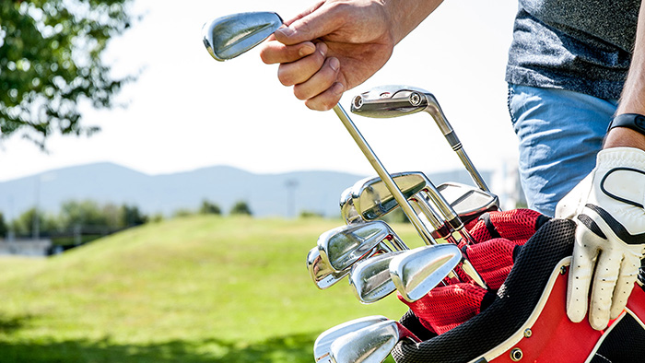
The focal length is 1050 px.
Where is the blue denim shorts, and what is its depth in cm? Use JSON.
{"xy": [556, 140], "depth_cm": 149.0}
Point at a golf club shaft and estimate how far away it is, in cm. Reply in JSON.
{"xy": [396, 188], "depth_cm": 134.6}
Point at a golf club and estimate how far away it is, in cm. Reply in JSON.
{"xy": [252, 36], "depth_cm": 127.6}
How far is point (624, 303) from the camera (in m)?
1.254
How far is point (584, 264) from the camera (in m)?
1.233
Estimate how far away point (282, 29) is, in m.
1.309
